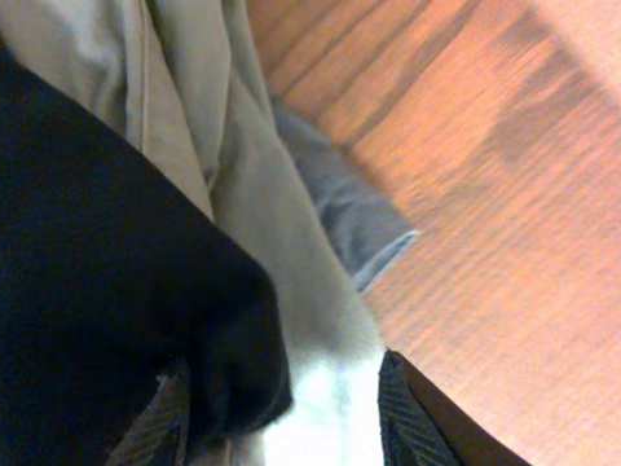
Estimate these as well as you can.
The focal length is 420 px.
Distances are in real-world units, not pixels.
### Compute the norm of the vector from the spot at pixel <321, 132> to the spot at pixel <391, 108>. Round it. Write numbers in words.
three centimetres

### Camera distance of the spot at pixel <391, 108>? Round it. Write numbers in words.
sixteen centimetres

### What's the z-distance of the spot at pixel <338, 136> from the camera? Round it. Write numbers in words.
sixteen centimetres

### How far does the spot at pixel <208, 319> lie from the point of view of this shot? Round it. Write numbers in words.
twelve centimetres

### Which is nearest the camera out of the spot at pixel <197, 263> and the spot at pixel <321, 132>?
the spot at pixel <197, 263>

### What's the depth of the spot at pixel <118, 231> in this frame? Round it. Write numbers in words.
twelve centimetres

